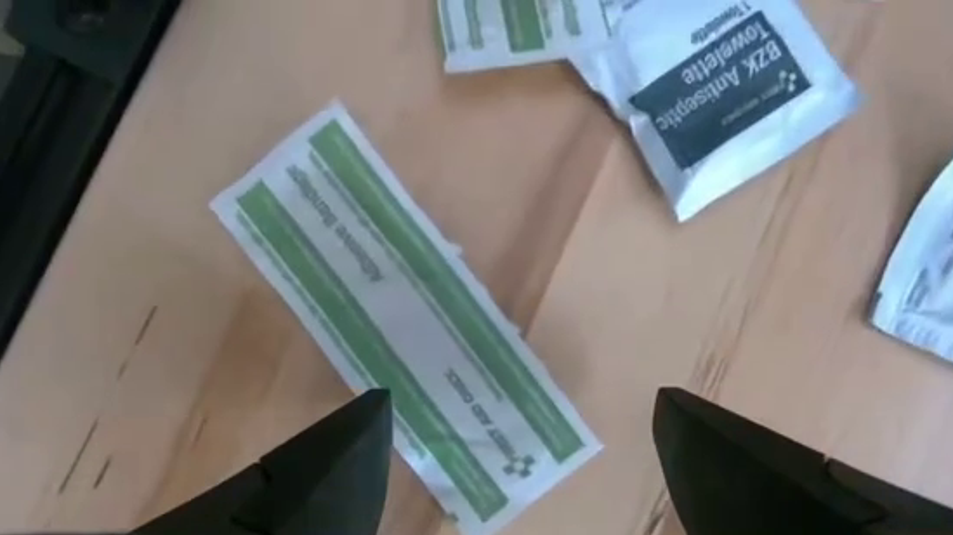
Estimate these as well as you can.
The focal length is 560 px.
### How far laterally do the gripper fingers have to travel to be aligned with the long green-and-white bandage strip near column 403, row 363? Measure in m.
left by 0.025m

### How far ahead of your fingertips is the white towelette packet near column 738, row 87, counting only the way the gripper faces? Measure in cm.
3.4cm

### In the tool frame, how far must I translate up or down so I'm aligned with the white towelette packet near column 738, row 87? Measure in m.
up by 0.059m

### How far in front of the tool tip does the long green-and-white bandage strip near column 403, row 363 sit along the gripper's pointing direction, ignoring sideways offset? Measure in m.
0.007m

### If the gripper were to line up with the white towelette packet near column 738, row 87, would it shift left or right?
right

